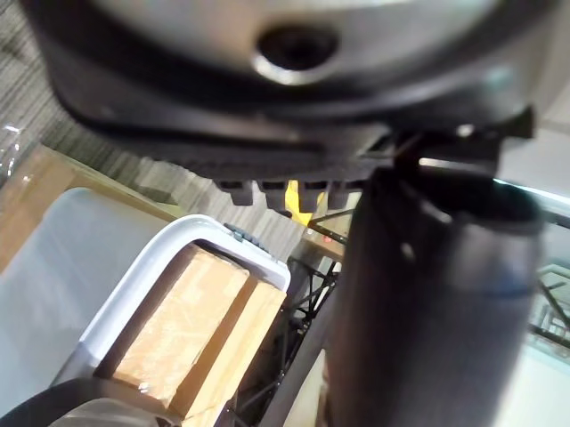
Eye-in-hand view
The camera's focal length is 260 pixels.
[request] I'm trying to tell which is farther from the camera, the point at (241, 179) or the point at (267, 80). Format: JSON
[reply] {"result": "point at (241, 179)"}
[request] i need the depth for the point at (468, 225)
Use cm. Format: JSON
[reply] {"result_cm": 4.5}
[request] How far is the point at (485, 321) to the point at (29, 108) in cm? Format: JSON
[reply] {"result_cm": 89.9}
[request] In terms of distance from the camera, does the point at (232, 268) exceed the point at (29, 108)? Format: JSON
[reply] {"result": false}
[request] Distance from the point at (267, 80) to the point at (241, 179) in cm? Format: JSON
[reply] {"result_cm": 4.0}
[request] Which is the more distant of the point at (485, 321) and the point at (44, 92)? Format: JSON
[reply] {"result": "point at (44, 92)"}
